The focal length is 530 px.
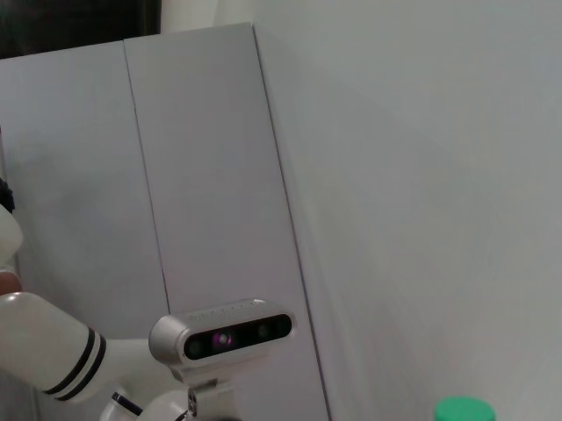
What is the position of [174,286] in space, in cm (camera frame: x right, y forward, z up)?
(-19.2, 90.7, -12.7)

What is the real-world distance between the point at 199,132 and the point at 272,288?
1.005 feet

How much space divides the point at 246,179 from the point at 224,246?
0.127 m

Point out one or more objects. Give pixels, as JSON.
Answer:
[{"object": "cap", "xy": [464, 410]}]

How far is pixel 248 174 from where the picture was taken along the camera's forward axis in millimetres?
954

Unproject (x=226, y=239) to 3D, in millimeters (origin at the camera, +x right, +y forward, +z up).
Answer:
(-107, 933, -48)

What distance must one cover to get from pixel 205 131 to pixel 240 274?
0.262m

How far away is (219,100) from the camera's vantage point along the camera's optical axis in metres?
0.960

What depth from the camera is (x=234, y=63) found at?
3.196ft

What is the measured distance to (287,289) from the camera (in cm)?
94.4

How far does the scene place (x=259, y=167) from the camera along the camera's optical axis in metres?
0.960

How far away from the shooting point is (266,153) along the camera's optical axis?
0.965 m

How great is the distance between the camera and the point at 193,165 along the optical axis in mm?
937

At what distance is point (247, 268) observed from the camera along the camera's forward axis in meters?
0.934
